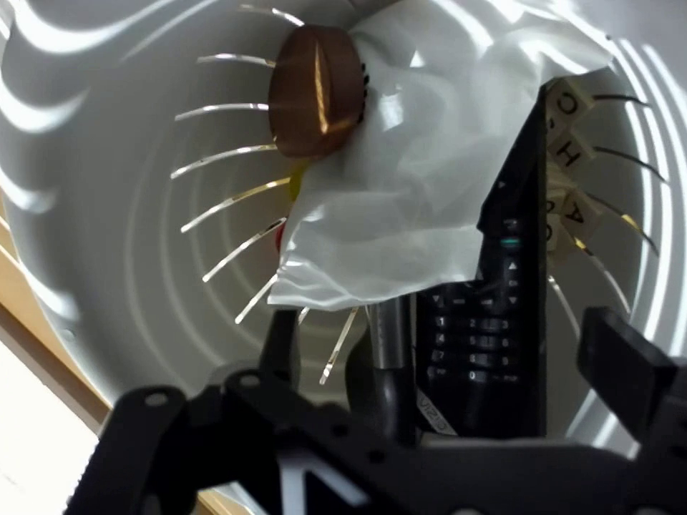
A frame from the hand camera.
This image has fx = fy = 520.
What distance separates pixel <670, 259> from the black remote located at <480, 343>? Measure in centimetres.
7.4
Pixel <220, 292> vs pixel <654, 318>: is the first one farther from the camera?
yep
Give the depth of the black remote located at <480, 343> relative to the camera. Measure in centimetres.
21.4
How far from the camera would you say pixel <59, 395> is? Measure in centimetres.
46.0
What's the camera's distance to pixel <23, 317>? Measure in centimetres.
44.3
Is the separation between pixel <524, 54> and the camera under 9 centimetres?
nope
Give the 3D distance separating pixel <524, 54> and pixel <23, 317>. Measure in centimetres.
43.6
